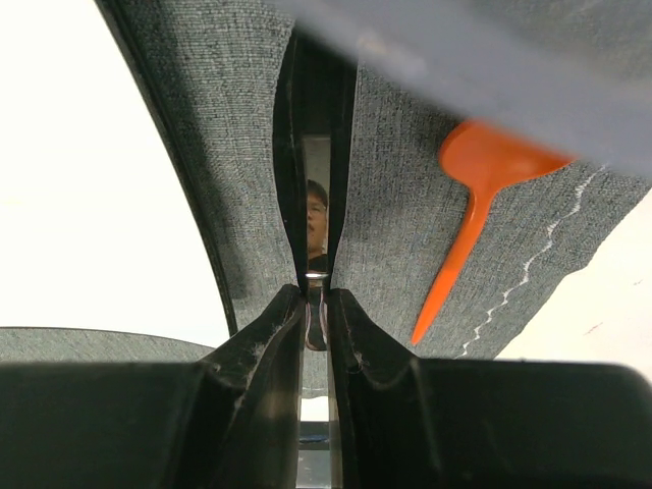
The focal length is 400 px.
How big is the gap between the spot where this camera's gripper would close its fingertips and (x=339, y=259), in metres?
0.029

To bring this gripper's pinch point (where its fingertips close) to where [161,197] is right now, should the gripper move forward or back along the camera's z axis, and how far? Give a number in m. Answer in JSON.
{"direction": "back", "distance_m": 0.019}

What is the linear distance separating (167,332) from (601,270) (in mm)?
205

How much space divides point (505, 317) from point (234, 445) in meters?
0.198

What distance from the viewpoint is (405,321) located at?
8.75 inches

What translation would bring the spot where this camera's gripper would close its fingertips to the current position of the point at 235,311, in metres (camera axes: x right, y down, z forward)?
(-0.044, 0.018, 0.063)

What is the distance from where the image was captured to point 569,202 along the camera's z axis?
14.3cm

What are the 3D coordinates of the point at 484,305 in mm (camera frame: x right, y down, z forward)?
(82, 32, 203)

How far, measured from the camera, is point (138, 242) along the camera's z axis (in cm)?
15.1

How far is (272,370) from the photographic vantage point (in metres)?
0.071

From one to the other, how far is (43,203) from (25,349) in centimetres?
18.7

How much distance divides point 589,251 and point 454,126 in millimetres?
94

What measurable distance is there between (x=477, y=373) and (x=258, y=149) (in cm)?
10.8

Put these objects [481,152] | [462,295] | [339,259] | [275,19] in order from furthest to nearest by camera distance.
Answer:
[462,295], [339,259], [481,152], [275,19]

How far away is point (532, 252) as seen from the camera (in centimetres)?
16.7

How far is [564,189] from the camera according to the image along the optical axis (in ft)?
0.454

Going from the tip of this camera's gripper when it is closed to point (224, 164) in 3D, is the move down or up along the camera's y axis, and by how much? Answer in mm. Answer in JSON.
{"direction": "up", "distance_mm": 44}

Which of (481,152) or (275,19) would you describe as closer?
(275,19)

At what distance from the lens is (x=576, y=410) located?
30 millimetres

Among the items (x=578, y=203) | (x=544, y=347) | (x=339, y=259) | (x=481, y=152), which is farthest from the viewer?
(x=544, y=347)

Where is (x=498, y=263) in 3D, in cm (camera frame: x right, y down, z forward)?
(7.7, 0.9, 17.5)

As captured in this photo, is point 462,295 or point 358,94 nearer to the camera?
point 358,94

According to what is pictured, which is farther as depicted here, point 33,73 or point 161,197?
point 161,197

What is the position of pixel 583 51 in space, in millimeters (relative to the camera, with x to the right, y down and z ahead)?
(66, -48, 100)

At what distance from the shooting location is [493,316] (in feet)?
0.700

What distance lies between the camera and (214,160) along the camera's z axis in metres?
0.131
